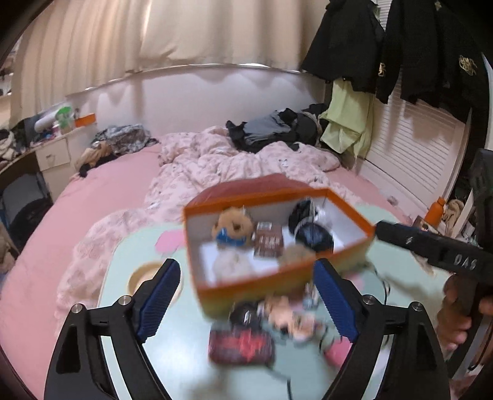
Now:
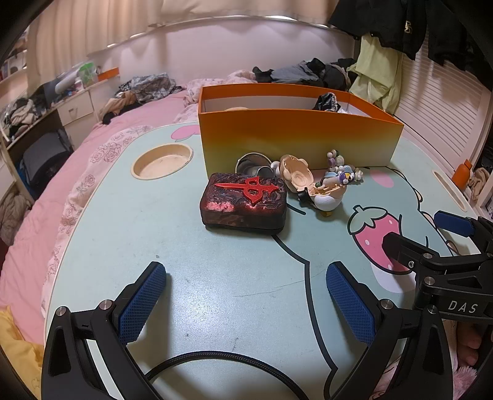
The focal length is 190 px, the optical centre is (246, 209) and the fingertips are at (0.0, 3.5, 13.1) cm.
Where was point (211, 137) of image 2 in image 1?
[207, 300]
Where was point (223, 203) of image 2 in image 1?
[225, 356]
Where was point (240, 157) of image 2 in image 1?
[231, 308]
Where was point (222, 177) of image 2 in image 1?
[221, 334]
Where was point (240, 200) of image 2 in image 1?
[238, 353]
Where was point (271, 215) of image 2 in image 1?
[261, 361]
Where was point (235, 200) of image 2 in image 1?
[233, 354]
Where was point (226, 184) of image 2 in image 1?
[225, 340]
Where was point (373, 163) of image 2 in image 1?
[346, 268]
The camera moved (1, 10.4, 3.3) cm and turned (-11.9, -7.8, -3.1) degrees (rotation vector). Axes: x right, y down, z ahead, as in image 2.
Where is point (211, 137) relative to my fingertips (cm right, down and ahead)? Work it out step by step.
Same point in image 1: (207, 300)
Lens distortion: too large to triangulate
Depth by eye ~ 14.3 cm
Right of the camera ~ -2.8 cm
Down from the camera ~ -5.8 cm
From the fingertips = (right, down, depth) - fingertips = (-2.8, -5.8, 14.3) - (0.0, 3.5, 13.1) = (-2.8, -9.3, 1.2) cm
Between the fingers? no
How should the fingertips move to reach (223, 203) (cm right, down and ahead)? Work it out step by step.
Same point in image 1: (225, 356)
Lens distortion: too large to triangulate
Depth by eye ~ 12.2 cm
Right of the camera = (x - centre x) * depth / focal length = (223 - 246) * 12.2 / 190 = -1.5 cm
Down from the camera = (y - centre y) * depth / focal length = (203 - 209) * 12.2 / 190 = -0.4 cm
From the fingertips = (right, down, depth) - fingertips = (-1.5, -0.4, 12.2) - (0.0, 3.5, 13.1) = (-1.5, -3.9, -0.9) cm
Between the fingers? no
